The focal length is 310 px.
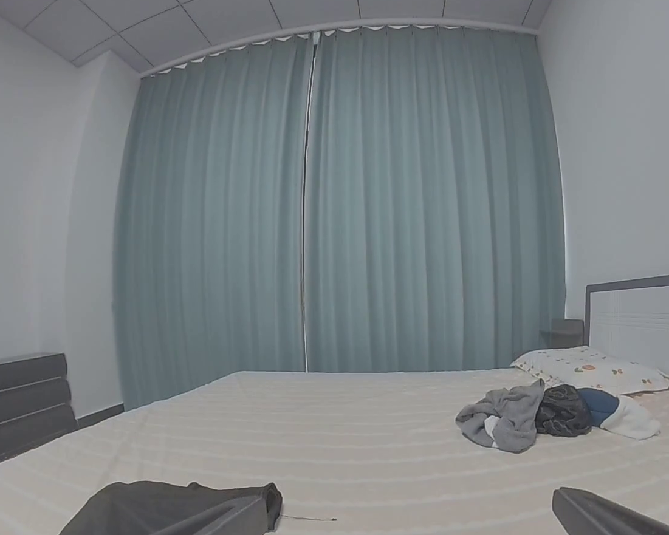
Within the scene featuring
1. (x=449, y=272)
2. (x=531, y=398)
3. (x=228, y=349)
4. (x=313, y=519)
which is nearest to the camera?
(x=313, y=519)

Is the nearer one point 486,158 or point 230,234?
point 486,158

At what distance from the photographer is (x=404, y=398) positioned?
3.363ft

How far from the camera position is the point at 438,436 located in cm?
65.2

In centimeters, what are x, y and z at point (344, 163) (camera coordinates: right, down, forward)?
(4.9, -67.5, 207.9)

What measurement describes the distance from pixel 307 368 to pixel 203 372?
2.543 feet

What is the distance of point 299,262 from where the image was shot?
2.052 meters

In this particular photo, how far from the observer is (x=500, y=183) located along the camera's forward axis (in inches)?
72.84

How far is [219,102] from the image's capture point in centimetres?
238.6

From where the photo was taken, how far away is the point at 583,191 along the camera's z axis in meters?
1.497

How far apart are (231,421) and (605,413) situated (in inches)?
40.98

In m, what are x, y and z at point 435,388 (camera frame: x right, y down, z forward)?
(0.390, 0.469, 1.128)

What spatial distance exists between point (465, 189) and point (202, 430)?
187.6 cm

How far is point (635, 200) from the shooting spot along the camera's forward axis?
1.040m

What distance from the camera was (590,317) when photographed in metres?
1.318

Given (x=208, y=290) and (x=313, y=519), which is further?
(x=208, y=290)

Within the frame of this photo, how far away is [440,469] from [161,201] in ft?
8.444

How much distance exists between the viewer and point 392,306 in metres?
1.887

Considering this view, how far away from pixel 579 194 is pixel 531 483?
1799 mm

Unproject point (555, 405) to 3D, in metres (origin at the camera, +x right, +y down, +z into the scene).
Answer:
(0.541, 0.323, 0.599)

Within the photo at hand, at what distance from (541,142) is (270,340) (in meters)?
2.233

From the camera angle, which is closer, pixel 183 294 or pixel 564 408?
pixel 564 408

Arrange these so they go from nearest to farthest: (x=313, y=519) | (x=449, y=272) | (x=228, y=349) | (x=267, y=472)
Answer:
(x=313, y=519), (x=267, y=472), (x=449, y=272), (x=228, y=349)
